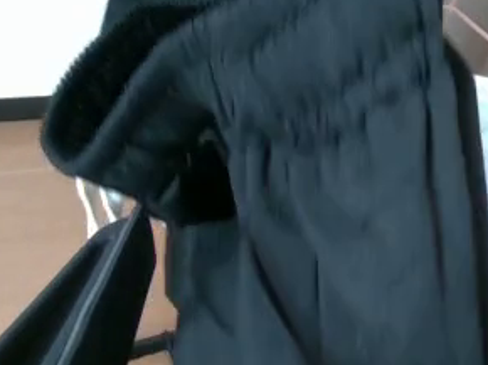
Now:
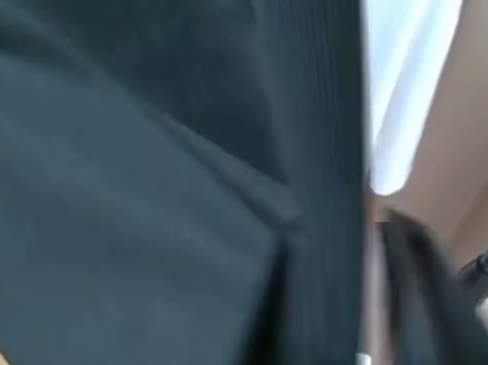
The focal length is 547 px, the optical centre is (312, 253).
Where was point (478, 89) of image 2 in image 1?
out of view
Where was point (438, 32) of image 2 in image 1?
out of view
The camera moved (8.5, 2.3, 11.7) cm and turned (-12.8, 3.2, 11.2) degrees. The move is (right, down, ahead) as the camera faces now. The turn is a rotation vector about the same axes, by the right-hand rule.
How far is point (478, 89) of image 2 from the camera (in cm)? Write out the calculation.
Match in image 1: out of view, so can't triangulate
Estimated depth ≈ 72.4 cm
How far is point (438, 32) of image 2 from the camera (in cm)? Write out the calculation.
Match in image 1: out of view, so can't triangulate
Estimated depth ≈ 57.5 cm
